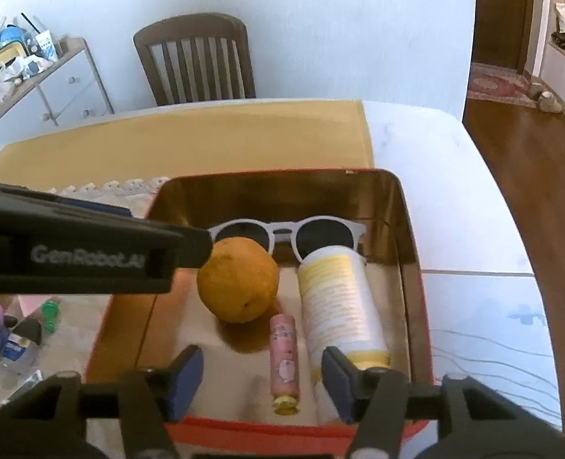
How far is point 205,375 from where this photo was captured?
225 millimetres

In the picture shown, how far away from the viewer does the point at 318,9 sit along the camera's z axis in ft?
3.097

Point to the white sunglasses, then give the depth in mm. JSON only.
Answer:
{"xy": [287, 234], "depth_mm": 268}

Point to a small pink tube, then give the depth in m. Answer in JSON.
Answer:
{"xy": [284, 359], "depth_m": 0.203}

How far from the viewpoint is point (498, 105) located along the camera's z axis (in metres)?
1.949

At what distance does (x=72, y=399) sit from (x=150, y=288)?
4.1cm

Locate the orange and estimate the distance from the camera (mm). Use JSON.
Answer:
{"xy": [238, 280], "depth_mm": 213}

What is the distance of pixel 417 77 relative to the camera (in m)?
1.065

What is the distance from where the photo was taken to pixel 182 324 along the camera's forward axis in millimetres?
254

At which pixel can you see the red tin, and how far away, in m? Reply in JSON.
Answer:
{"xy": [409, 249], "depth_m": 0.210}

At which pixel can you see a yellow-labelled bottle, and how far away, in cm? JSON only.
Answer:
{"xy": [340, 302], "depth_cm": 19.7}

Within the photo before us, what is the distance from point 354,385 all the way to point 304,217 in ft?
0.665

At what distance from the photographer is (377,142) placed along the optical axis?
1.272 ft

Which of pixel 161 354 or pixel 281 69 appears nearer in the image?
pixel 161 354

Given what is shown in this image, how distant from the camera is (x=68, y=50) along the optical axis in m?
0.993

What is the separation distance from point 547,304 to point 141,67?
1.629 meters

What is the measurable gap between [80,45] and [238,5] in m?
0.563

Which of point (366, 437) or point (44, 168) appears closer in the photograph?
point (366, 437)

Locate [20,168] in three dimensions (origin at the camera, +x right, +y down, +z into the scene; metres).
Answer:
(-0.427, -0.113, 0.480)

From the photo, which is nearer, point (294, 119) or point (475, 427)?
point (475, 427)

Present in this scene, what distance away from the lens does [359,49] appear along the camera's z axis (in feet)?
3.359

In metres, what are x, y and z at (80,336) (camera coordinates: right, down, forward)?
(-0.165, 0.084, 0.254)
